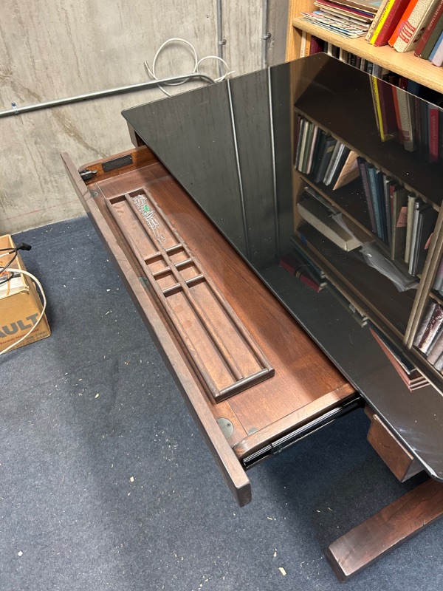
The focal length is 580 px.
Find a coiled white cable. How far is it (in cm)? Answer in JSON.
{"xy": [195, 67], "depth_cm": 215.9}
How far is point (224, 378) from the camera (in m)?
1.20
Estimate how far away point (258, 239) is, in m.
1.31
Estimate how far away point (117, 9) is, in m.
1.90
